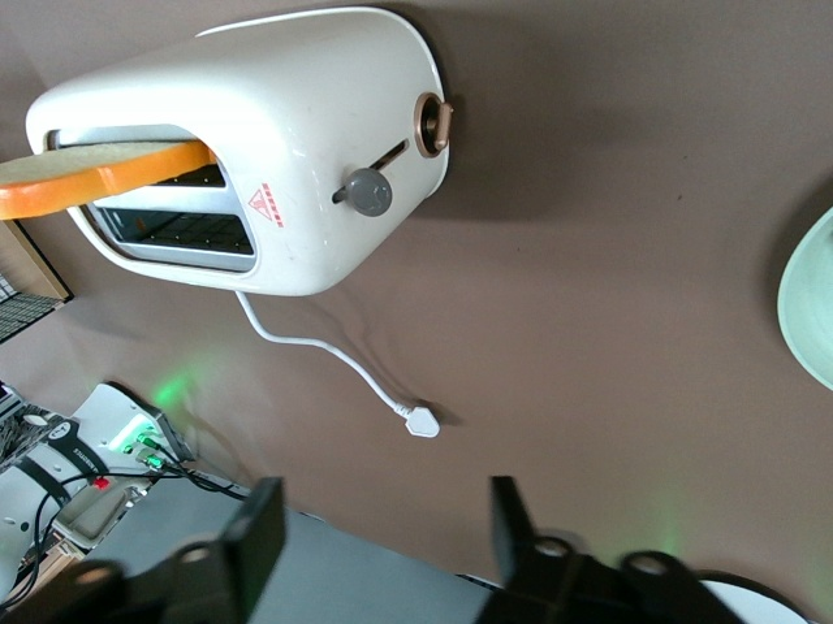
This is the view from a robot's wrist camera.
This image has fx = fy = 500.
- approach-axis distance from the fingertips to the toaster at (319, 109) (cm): 10.0
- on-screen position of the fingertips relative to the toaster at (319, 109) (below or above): below
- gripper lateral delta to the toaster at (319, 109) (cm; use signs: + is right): -4.0
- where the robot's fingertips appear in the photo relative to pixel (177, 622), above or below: above
